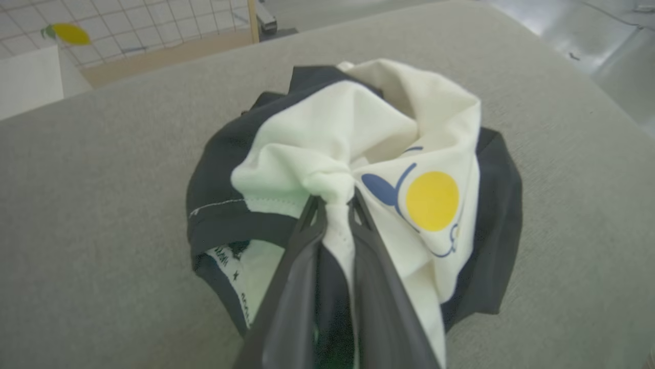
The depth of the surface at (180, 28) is 61.3 cm.
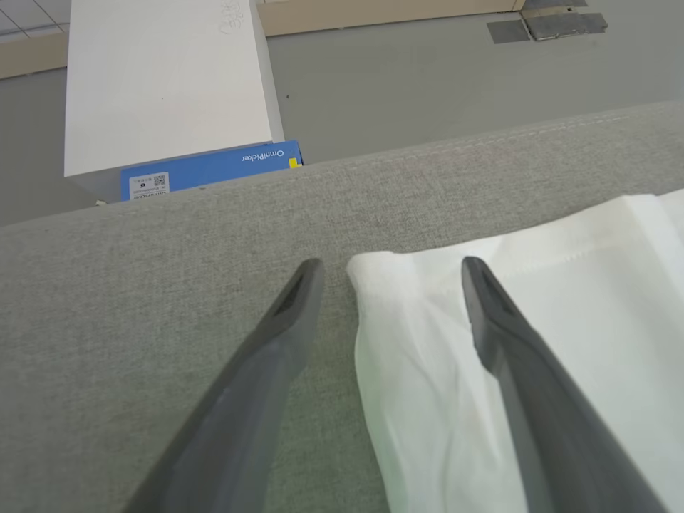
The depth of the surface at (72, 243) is 14.0 cm.
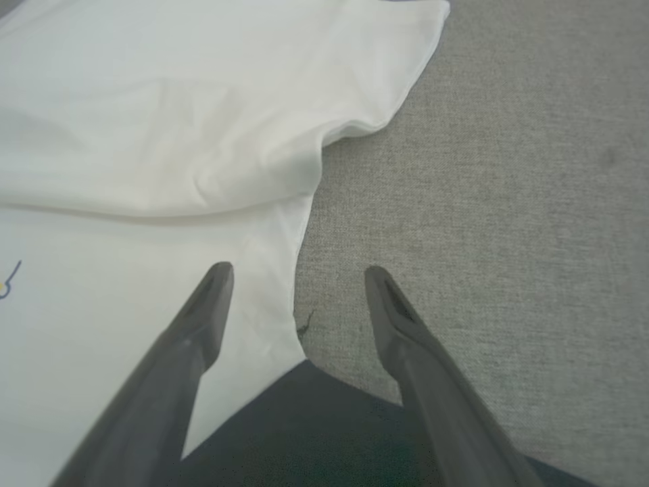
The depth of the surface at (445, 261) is 14.3 cm.
